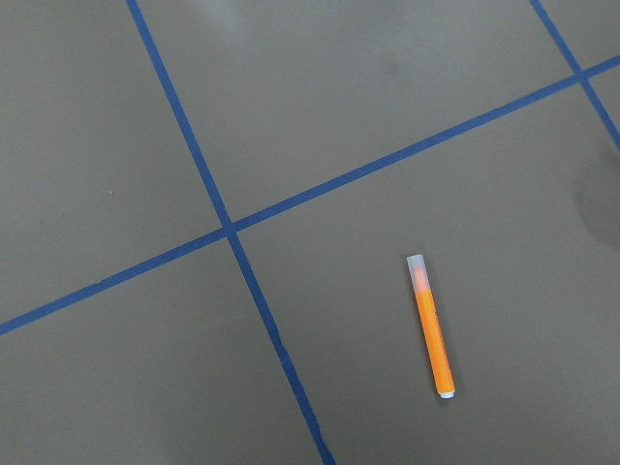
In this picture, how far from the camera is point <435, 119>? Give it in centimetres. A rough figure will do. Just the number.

46

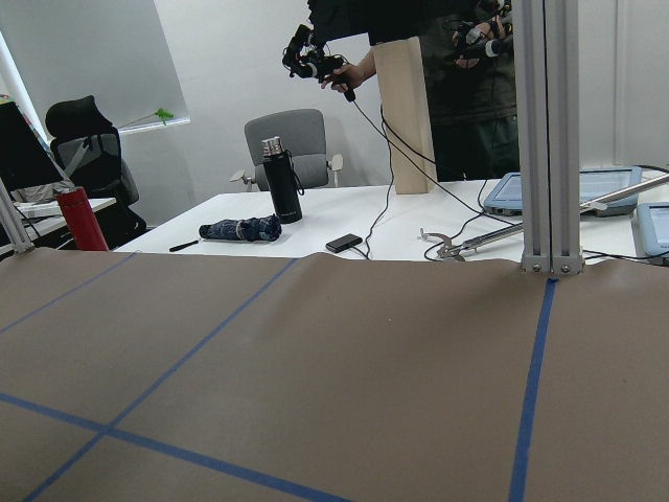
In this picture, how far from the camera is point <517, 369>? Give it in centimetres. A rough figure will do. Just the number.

46

